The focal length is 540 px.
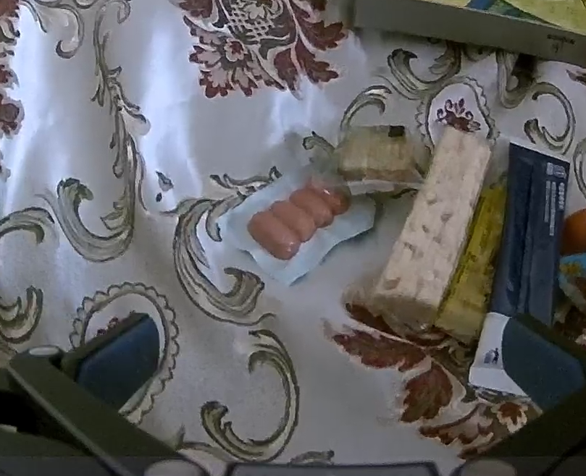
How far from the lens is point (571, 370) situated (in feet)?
0.312

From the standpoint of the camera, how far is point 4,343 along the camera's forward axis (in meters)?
0.226

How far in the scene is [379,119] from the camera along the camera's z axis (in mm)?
397

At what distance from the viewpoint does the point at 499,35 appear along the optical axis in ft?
1.239

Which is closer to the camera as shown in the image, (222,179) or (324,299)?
(324,299)

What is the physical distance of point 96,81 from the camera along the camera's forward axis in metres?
0.338

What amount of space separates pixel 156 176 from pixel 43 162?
0.235 ft

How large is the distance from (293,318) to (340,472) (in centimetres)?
20.4

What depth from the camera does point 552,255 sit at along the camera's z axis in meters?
0.283

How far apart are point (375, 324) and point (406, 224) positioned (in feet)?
0.197

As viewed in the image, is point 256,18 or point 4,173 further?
point 256,18

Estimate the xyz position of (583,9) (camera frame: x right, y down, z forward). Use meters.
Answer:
(0.283, -0.220, 0.434)

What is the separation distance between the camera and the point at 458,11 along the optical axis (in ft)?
1.203

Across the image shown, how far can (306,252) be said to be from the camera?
1.028 feet

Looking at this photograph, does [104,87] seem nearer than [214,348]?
No

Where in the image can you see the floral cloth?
[52, 136]

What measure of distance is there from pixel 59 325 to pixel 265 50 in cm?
24.3

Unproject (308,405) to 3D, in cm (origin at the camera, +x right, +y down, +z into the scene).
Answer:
(0.7, 8.0, 24.8)
